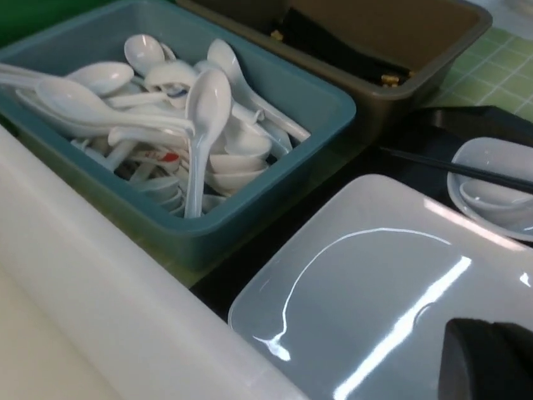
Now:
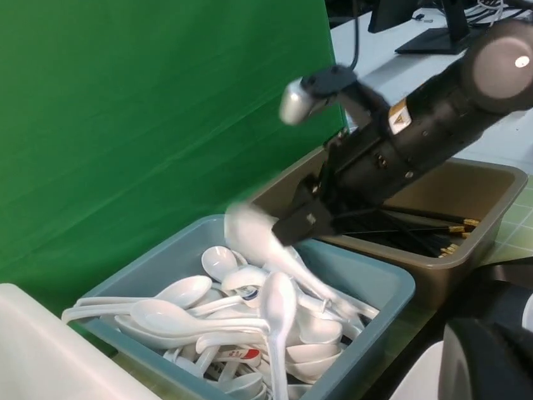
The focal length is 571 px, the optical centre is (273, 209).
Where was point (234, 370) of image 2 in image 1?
[148, 172]
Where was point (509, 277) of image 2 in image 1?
[446, 124]
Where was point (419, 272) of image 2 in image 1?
[360, 100]
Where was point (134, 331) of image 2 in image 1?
[39, 111]
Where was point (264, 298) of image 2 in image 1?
[194, 98]
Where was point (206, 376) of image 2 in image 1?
[117, 174]
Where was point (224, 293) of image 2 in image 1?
[146, 89]
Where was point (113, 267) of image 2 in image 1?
[18, 34]
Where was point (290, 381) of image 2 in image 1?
[206, 190]
